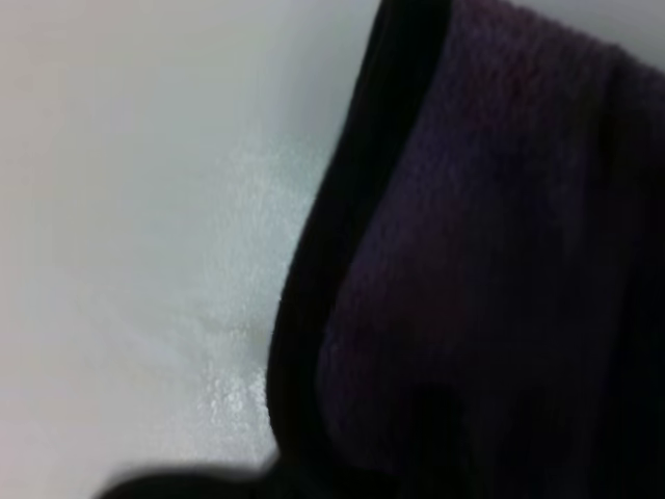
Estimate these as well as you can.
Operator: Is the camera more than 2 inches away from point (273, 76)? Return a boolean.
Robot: true
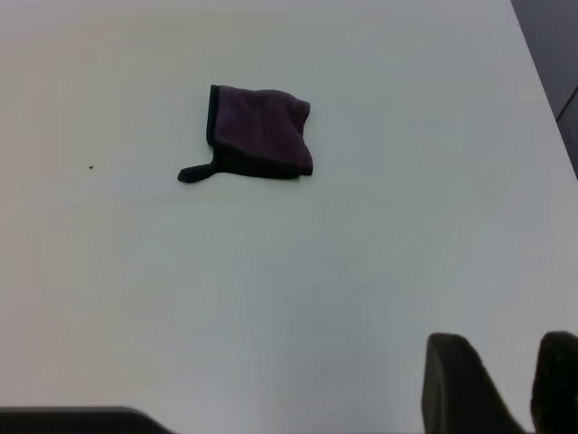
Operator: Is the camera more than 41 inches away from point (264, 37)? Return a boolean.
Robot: false
